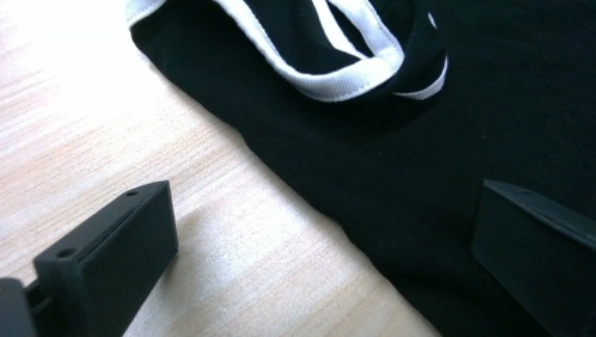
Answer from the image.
Is the white-trimmed armhole at (338, 80) less than 4 centimetres out from the lens?
no
What is the true 3D distance from the white-trimmed armhole at (338, 80) to pixel (120, 100)?
approximately 9.1 centimetres
For this image, determine the depth of pixel (468, 61).
approximately 12.3 centimetres
what is distance between pixel (30, 202) and pixel (509, 155)
approximately 16.3 centimetres
camera to pixel (104, 159) distance pls
approximately 11.3 centimetres
Depth estimate for pixel (560, 240), please.
approximately 6.2 centimetres
Depth-wise, pixel (30, 202) or pixel (120, 100): which comes first?
pixel (30, 202)
